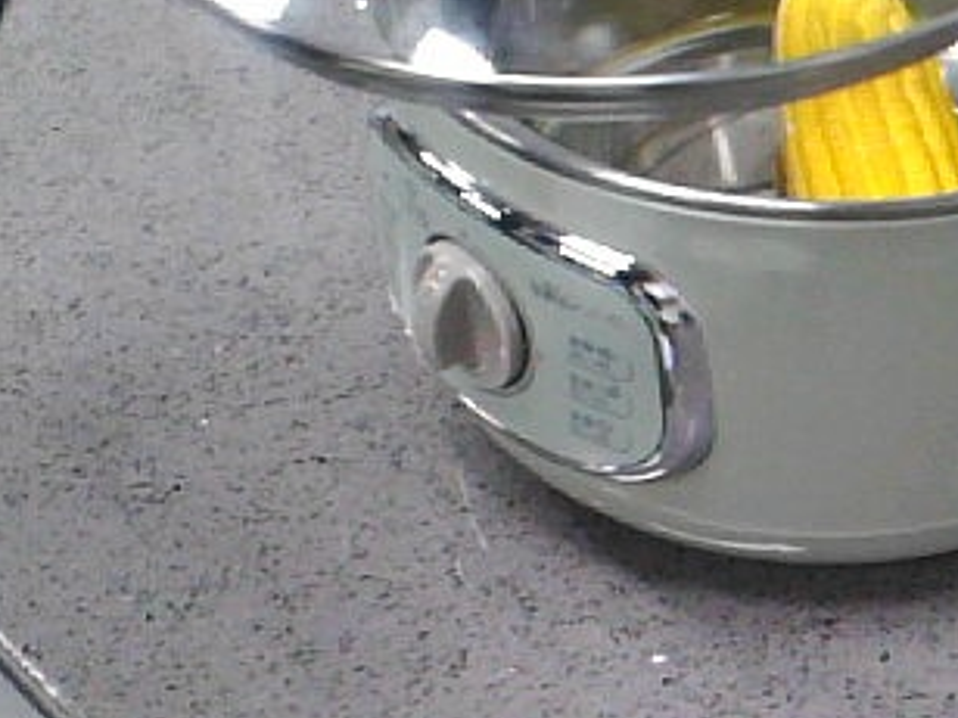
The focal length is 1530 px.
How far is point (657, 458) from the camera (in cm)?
36.9
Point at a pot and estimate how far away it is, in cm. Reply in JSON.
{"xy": [738, 368], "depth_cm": 34.6}
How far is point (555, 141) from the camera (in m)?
0.348
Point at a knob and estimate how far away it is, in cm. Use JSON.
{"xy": [471, 331], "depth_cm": 37.4}
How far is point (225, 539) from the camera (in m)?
0.440
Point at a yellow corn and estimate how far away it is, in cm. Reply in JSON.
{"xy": [878, 141], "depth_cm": 40.2}
